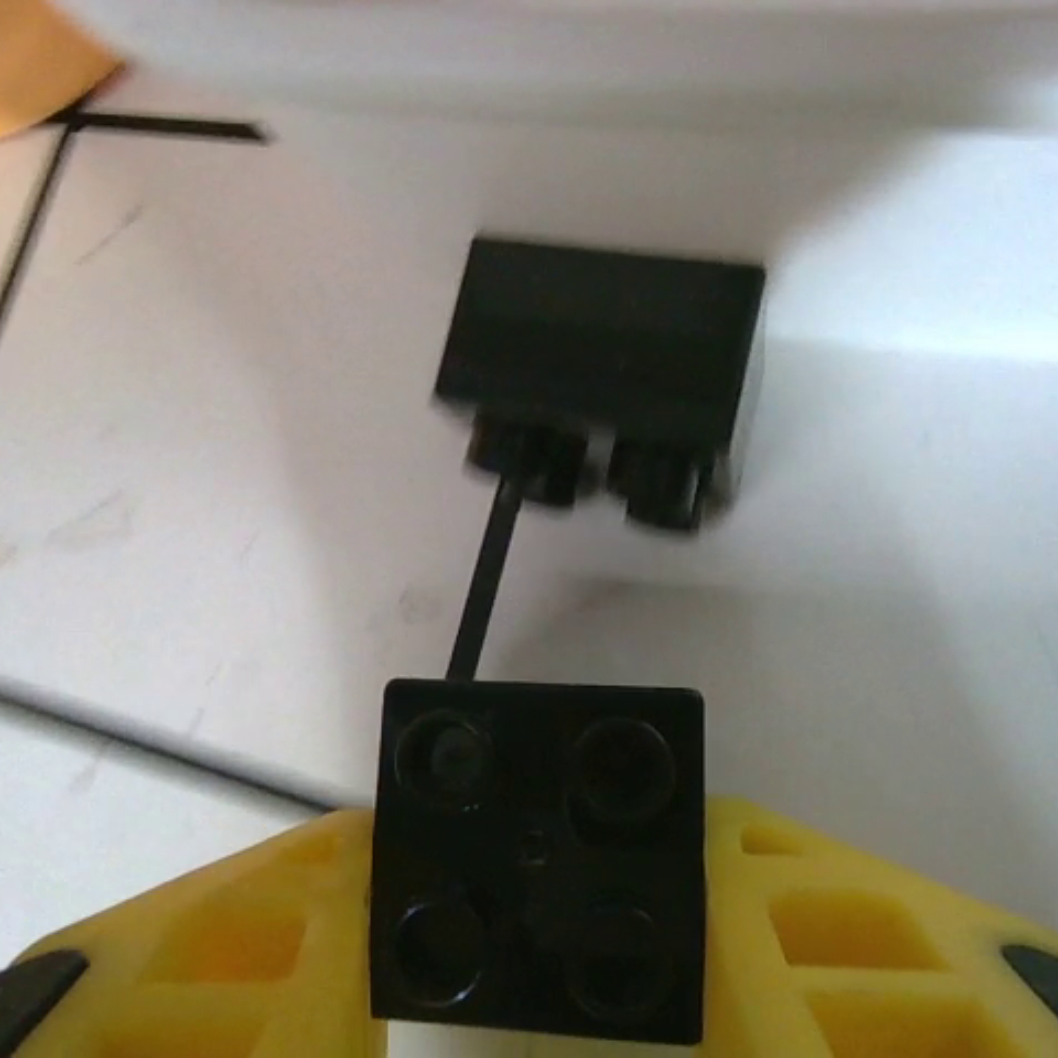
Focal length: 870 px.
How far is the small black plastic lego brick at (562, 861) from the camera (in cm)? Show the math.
Actual size ~ 2.9 cm
Opposite edges: (372, 855), (701, 867)
Size in pixels = sqrt((701 - 372)**2 + (867 - 855)**2) = 329 px
Depth = focal length * actual size / size in pixels = 870 * 2.9 / 329 = 7.7 cm
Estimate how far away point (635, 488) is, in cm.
9.3
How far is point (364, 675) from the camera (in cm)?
12.0
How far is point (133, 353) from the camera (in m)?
0.142
